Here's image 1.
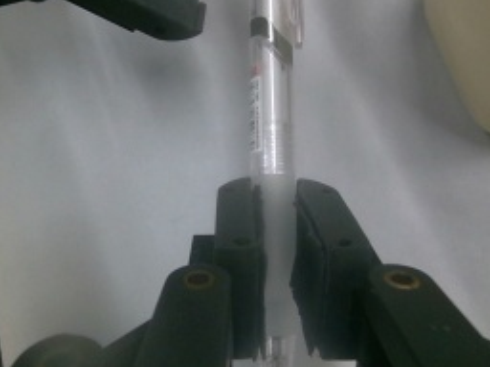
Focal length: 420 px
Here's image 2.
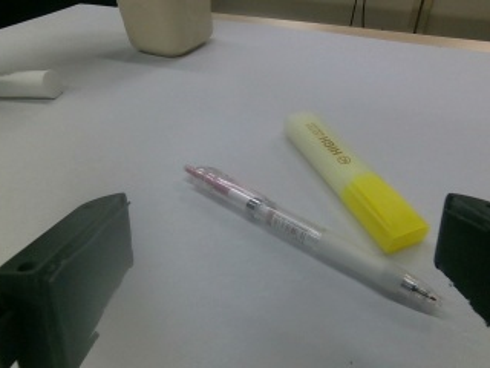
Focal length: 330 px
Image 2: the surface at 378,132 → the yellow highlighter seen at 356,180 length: 7.5 cm
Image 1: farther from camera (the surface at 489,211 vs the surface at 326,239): the surface at 489,211
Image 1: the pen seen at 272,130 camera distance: 8.7 cm
